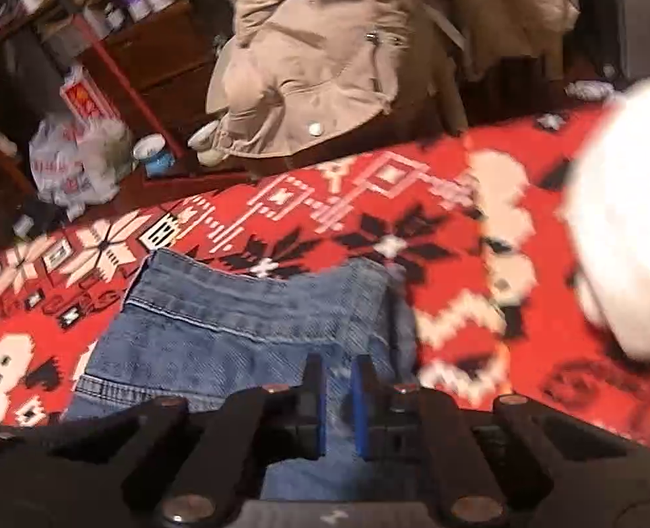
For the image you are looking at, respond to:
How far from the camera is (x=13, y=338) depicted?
37.3 cm

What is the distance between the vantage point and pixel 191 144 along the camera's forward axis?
151.1cm

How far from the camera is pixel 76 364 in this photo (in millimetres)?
319

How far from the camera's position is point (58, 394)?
30.6cm

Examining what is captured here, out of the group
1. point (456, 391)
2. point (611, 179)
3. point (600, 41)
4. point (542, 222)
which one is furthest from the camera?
point (600, 41)

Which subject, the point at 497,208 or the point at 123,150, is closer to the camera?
the point at 497,208

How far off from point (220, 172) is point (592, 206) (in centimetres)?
139.8

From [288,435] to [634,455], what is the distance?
0.063m

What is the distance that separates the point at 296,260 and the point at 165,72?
1.357 m

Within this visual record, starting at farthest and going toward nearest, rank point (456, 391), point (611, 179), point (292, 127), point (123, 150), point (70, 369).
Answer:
point (123, 150), point (292, 127), point (70, 369), point (456, 391), point (611, 179)

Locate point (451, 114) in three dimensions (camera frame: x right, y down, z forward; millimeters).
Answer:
(194, -228, 712)

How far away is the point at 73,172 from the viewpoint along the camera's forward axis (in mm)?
1772

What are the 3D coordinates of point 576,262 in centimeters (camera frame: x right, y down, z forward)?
(12.8, 0.0, 22.8)

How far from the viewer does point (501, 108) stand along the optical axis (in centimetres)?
118.6

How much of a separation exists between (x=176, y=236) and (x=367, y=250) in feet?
0.549

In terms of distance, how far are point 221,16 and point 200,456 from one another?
1.293m

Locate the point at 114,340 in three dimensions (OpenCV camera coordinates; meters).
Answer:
(-0.119, 0.044, 0.259)

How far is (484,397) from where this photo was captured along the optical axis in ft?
0.667

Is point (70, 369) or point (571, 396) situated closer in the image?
point (571, 396)

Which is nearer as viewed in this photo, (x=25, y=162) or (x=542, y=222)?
(x=542, y=222)

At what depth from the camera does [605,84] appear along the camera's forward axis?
1.068m

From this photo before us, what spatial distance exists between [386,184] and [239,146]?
42.0 centimetres

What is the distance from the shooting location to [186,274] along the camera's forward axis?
0.932 ft
